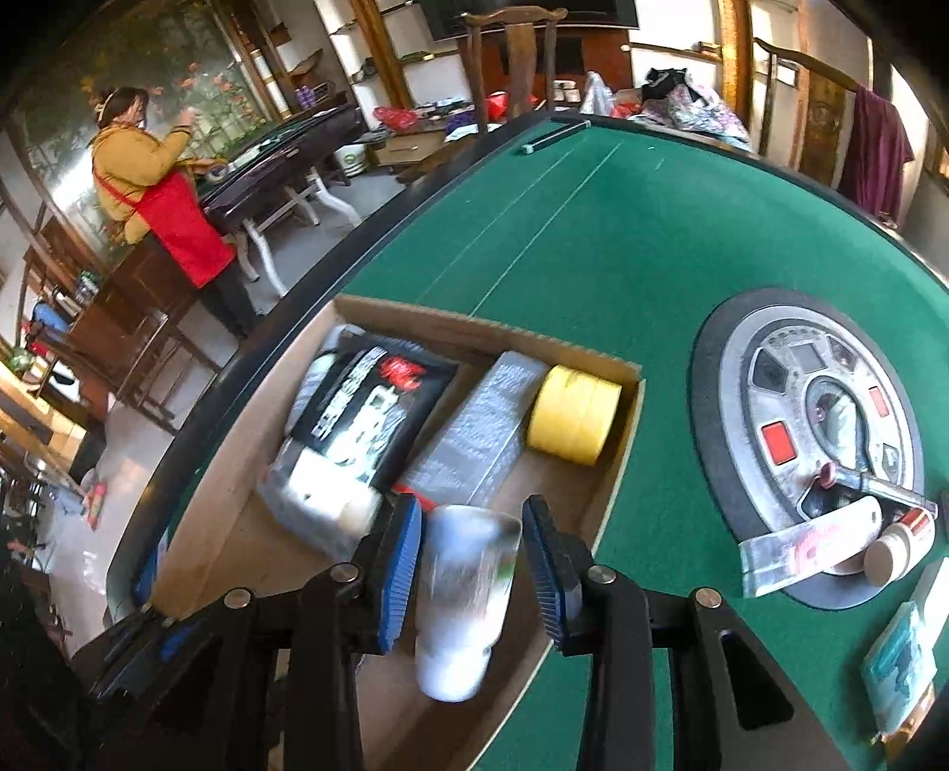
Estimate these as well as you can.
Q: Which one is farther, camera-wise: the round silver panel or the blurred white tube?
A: round silver panel
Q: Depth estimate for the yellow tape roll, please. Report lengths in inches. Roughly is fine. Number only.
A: 6
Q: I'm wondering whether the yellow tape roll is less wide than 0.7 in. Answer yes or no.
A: No
